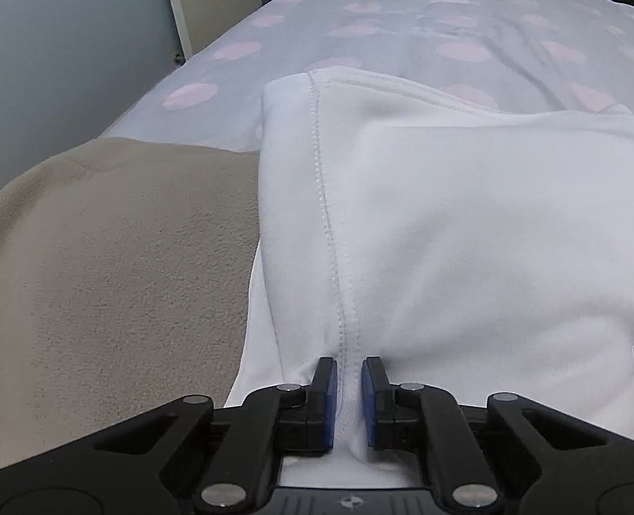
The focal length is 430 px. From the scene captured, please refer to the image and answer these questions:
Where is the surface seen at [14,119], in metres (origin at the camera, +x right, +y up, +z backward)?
(-0.926, 0.420, -1.004)

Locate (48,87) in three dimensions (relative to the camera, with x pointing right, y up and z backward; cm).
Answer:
(-87.3, 54.5, -109.4)

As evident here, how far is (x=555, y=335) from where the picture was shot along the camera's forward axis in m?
0.140

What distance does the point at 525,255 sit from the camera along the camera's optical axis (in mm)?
151

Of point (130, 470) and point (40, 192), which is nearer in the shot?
point (130, 470)

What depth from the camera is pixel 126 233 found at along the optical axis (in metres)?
0.220

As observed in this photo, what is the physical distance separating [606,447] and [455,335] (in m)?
0.085

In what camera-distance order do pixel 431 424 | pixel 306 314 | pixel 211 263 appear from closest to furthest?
pixel 431 424 → pixel 306 314 → pixel 211 263

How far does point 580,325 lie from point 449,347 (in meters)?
0.055

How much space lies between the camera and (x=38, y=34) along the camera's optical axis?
98.4 centimetres

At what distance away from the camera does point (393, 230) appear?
15.8 cm

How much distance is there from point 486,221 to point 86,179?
9.77 inches

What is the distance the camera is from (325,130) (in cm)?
18.0

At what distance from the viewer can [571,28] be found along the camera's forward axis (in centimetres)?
59.0

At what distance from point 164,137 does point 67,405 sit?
0.343 metres

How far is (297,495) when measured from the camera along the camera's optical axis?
0.200 ft

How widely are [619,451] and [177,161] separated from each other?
0.268m

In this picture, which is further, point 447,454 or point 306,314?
point 306,314

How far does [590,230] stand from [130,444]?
181 millimetres

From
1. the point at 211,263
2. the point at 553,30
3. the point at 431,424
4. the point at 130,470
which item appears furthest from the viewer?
the point at 553,30

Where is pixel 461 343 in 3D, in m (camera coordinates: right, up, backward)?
(0.051, -0.031, -0.144)

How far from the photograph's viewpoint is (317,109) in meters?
0.185

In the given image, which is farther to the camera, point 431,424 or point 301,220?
point 301,220
